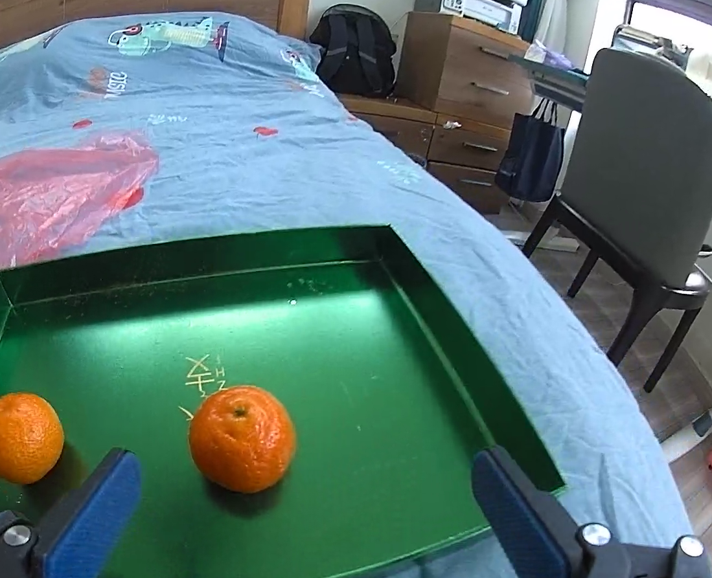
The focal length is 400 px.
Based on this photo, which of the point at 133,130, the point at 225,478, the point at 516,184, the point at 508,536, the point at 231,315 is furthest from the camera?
the point at 516,184

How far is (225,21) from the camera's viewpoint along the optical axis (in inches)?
41.52

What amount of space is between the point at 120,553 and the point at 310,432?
0.108 metres

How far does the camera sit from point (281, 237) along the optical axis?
27.1cm

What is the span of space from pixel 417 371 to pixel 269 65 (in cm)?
115.0

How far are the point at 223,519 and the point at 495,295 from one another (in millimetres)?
249

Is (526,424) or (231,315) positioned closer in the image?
(526,424)

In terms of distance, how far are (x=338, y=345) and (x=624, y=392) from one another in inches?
9.09

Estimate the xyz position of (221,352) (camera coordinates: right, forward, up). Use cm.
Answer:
(-7.6, 21.5, -3.5)

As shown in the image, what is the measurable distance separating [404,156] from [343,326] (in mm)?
460

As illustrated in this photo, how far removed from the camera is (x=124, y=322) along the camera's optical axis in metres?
0.219

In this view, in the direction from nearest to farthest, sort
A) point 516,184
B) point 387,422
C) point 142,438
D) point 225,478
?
point 225,478 < point 142,438 < point 387,422 < point 516,184

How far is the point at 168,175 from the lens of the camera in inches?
15.79

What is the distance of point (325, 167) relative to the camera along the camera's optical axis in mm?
483

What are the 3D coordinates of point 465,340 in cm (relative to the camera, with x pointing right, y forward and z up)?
(6.3, 22.2, -2.8)

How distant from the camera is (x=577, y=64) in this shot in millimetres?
1417

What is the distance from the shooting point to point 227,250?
10.26 inches

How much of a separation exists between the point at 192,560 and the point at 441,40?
1664 millimetres

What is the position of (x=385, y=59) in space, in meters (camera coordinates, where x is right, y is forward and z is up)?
(0.145, 1.440, 0.941)

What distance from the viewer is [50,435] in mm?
125

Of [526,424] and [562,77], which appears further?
[562,77]

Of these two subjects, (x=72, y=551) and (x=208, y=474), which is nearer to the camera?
(x=72, y=551)

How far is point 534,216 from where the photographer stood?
1782 millimetres
